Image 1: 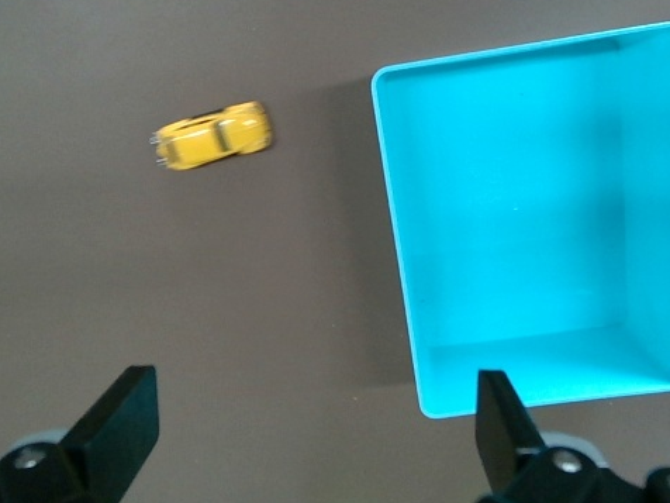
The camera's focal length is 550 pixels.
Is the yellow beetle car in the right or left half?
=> left
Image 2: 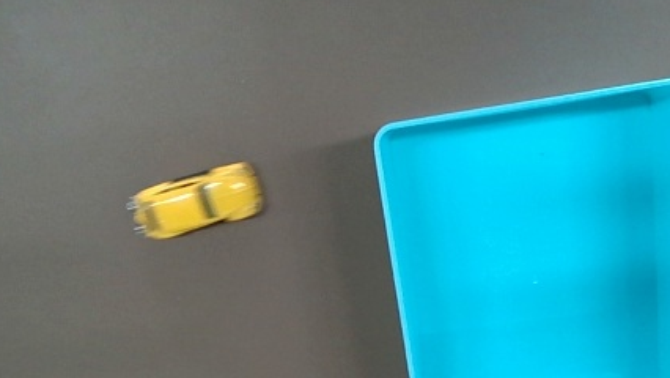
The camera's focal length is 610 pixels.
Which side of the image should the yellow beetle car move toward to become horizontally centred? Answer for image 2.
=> right
